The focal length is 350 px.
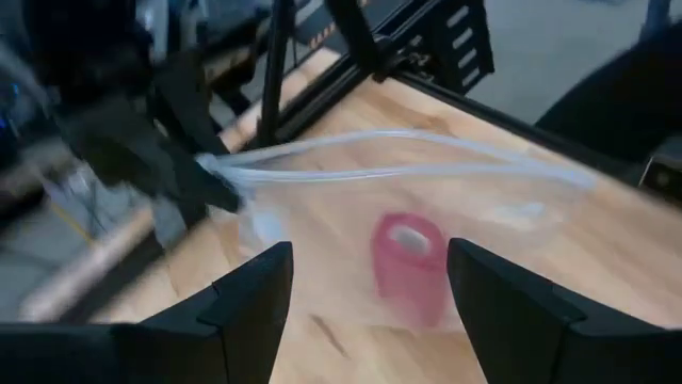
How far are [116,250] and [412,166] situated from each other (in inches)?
20.42

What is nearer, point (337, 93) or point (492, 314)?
point (492, 314)

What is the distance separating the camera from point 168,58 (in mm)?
186

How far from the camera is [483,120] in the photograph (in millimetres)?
413

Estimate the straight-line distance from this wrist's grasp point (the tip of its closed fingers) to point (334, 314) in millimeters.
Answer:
271

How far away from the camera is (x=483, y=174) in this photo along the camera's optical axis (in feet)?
1.23

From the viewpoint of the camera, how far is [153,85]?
181 mm

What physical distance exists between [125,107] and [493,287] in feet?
0.58

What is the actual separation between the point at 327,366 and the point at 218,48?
0.29 meters

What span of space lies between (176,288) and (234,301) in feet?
1.61

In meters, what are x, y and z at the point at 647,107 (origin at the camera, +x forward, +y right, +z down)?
(0.334, 0.297, -0.086)

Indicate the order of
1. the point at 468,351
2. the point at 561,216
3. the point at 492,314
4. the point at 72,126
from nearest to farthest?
the point at 492,314 → the point at 72,126 → the point at 468,351 → the point at 561,216

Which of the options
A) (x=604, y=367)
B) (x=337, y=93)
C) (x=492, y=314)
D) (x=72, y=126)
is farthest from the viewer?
(x=337, y=93)

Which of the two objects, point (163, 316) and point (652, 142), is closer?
point (163, 316)

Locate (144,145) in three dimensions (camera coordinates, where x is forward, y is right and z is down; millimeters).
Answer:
(169, -98, -24)

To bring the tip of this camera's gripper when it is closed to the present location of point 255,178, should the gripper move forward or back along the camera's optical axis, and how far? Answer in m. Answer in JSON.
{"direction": "forward", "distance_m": 0.066}

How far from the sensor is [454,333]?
299 mm

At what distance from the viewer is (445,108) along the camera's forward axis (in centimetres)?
45.3

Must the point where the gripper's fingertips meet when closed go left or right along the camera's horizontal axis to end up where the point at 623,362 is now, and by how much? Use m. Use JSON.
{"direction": "right", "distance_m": 0.030}

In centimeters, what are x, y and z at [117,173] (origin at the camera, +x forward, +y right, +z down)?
(18.0, -11.9, -1.1)

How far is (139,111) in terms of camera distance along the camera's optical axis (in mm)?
170

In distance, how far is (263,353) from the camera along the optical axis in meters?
0.08

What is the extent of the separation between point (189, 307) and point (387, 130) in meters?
0.44

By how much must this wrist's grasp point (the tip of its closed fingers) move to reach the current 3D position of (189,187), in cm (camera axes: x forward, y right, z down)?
(6.8, -9.0, -2.3)

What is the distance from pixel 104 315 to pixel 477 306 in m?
0.62

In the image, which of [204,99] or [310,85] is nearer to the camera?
[204,99]

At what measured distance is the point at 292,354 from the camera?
0.35 meters
